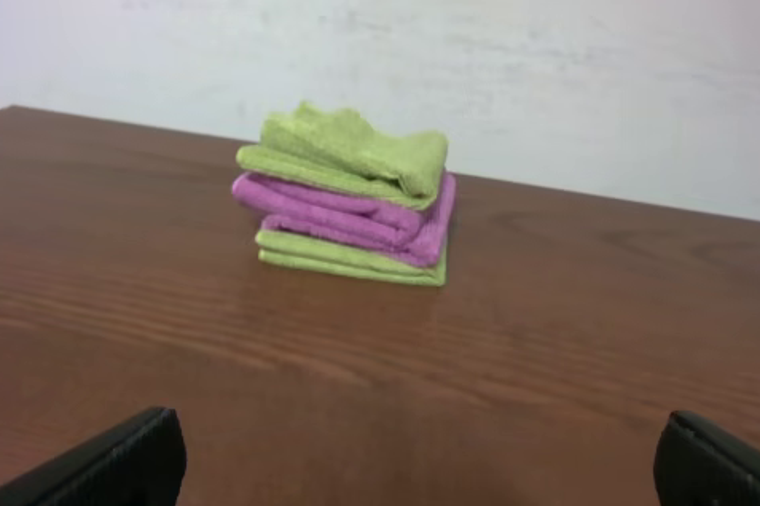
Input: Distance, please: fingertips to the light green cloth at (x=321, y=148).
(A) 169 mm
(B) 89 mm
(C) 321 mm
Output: C
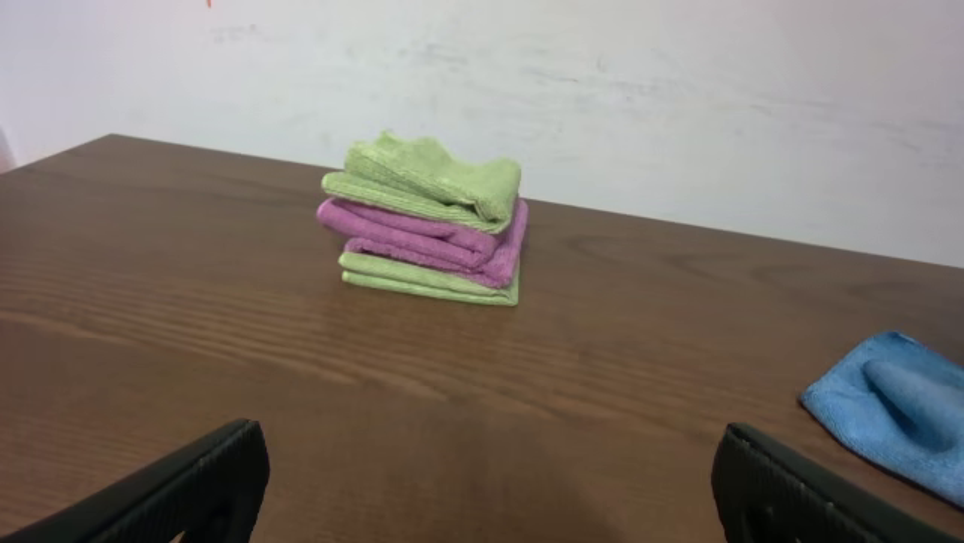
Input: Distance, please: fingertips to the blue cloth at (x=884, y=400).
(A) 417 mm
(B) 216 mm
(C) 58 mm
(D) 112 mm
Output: A
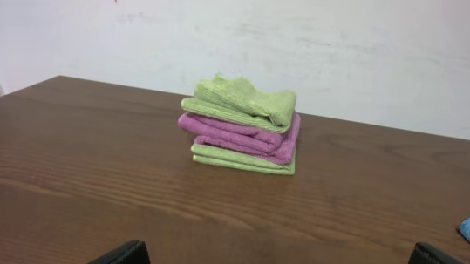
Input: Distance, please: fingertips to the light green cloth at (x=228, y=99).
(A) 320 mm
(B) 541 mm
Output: A
